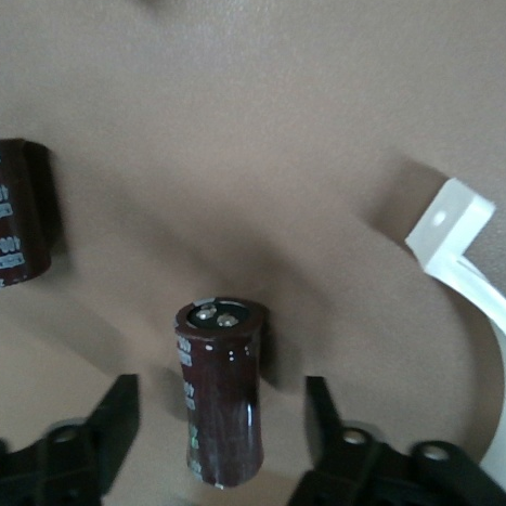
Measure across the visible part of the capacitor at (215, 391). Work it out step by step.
Actual span ≈ 2.5 cm
Endpoints: (184, 391), (258, 392)
Apparent span = sqrt((258 - 184)^2 + (392 - 391)^2) = 74 px
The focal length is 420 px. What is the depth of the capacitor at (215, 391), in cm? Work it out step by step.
Distance = focal length * actual span / apparent span = 420 * 2.5 / 74 = 14.2 cm
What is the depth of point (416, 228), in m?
0.14
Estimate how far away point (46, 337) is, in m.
0.17
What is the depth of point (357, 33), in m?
0.12
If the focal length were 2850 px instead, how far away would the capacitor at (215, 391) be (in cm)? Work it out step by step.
Distance = focal length * actual span / apparent span = 2850 * 2.5 / 74 = 96.3 cm
